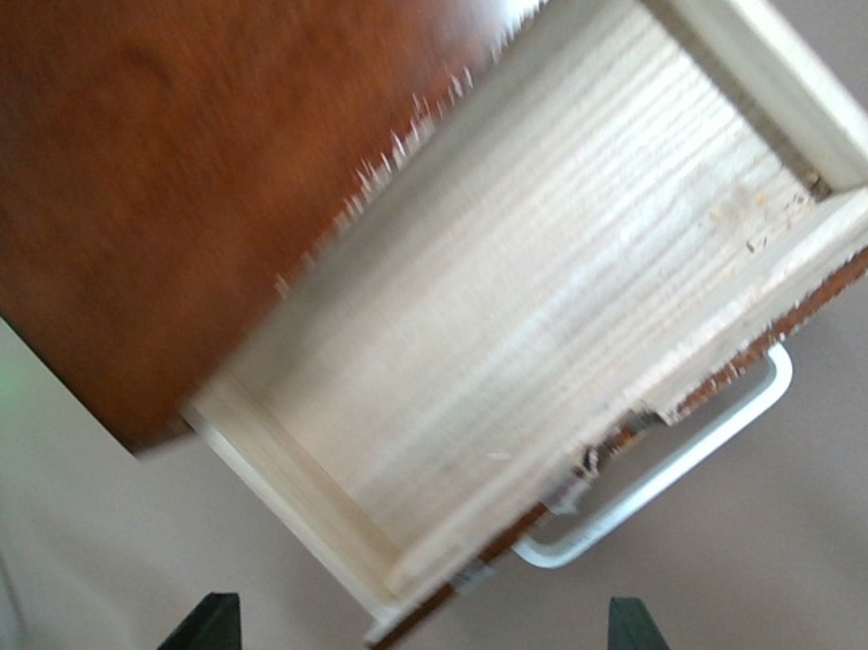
The horizontal offset in the image from the tool tip to the white handle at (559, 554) is 5.9 cm right.
The gripper's remaining advance to be level with the white handle is 15.9 cm.
